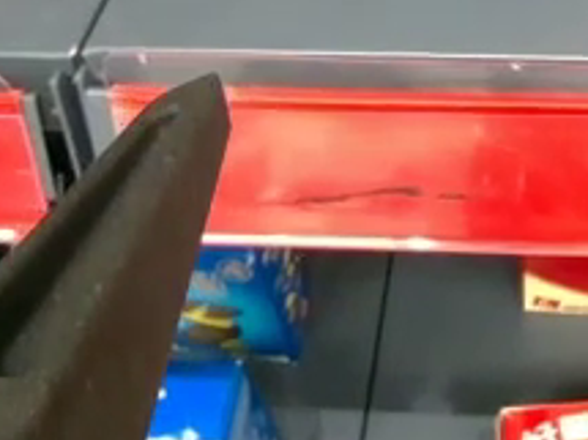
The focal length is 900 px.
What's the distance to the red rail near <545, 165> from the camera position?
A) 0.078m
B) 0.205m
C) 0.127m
B) 0.205m
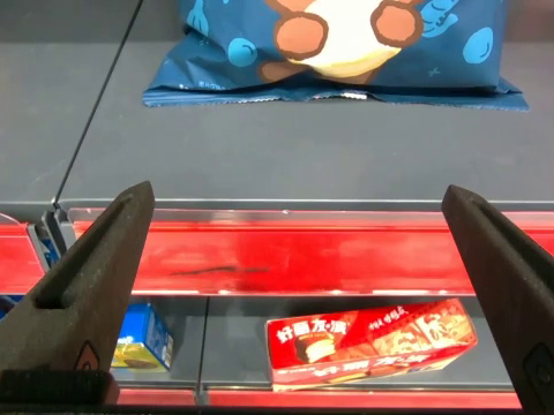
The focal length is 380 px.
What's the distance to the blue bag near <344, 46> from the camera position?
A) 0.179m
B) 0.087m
A) 0.179m
